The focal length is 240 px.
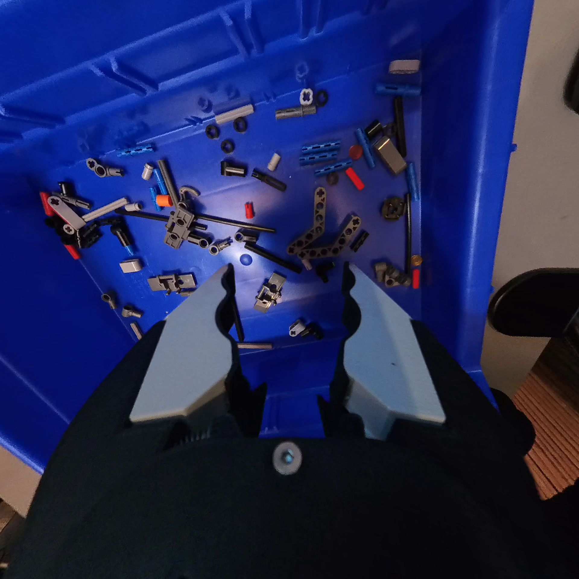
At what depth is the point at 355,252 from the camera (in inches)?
7.26

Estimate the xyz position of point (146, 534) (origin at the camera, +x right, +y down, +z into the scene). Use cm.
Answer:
(-2.4, 4.0, 4.0)

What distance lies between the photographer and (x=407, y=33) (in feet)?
0.36

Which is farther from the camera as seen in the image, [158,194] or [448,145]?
[158,194]

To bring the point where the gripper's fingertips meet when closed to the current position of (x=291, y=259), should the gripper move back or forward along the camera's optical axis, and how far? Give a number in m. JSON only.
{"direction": "forward", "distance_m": 0.036}

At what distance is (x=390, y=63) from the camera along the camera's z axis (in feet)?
0.43

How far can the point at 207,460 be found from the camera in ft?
0.16

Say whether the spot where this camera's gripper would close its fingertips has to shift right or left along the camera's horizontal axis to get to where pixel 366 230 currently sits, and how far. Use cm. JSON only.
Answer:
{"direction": "right", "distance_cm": 5.6}

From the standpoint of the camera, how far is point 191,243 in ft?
0.60

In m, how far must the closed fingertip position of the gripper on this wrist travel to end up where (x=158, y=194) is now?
0.10

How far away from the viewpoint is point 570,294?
0.19 meters

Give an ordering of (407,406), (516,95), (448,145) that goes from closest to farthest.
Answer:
1. (407,406)
2. (516,95)
3. (448,145)

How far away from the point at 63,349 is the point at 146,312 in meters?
0.06

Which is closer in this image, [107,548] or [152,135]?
[107,548]

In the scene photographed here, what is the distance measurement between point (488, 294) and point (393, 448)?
13.3 cm

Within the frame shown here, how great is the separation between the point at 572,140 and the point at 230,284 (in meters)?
0.22

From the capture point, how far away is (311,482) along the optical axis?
0.05 m

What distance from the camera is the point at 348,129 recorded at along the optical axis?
0.15 meters

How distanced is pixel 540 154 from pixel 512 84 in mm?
89

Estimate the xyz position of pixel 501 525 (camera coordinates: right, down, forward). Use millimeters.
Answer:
(38, 42, 44)

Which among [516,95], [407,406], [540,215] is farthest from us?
[540,215]

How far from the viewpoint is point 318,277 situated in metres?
0.19

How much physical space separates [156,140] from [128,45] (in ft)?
0.28

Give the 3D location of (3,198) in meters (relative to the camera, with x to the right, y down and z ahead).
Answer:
(-0.182, -0.057, 0.154)

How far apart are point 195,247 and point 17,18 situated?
131mm

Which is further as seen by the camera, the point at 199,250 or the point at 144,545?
the point at 199,250

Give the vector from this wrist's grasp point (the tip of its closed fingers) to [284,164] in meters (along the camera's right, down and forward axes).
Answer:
(-0.003, -0.066, 0.006)
